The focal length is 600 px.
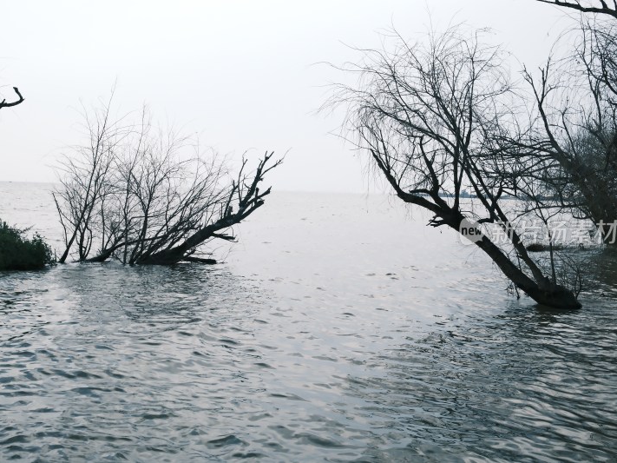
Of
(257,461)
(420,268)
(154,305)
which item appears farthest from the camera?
(420,268)

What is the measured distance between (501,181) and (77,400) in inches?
340

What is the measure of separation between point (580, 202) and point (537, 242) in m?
25.9

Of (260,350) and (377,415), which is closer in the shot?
(377,415)

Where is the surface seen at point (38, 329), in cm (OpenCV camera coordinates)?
(-523, 190, 1164)

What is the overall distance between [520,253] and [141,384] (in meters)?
9.97

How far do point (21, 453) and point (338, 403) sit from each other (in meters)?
3.78

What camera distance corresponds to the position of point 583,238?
34823 millimetres

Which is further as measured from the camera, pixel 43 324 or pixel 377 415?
pixel 43 324

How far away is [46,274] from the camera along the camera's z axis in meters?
19.8

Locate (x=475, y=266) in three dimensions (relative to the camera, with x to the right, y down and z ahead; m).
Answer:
(7.72, 1.60, 27.82)

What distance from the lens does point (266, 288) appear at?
1952 cm

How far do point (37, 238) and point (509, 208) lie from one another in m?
17.1

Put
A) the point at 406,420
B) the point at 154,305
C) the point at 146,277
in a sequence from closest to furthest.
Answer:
the point at 406,420 < the point at 154,305 < the point at 146,277

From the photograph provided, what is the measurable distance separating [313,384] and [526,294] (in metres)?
9.08

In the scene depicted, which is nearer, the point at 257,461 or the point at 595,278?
the point at 257,461

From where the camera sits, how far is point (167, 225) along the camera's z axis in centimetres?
2300

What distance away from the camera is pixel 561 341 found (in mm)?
12025

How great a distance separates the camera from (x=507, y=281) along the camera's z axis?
70.5 feet

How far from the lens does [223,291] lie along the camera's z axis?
18.4 metres

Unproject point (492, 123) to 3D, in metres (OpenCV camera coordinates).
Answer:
(4.13, -2.42, 13.57)

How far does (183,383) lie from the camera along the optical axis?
862 cm

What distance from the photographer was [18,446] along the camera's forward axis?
240 inches
